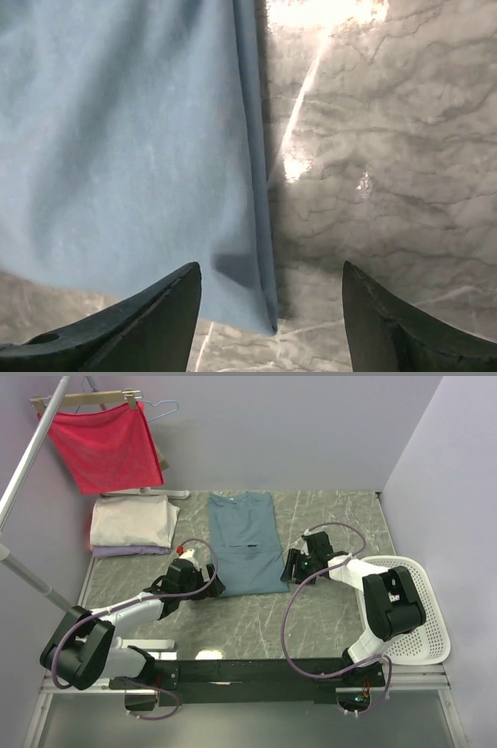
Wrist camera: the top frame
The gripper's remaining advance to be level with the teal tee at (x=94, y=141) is 5.2 centimeters.
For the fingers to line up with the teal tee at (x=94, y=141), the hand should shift 7.9 centimeters to the left.
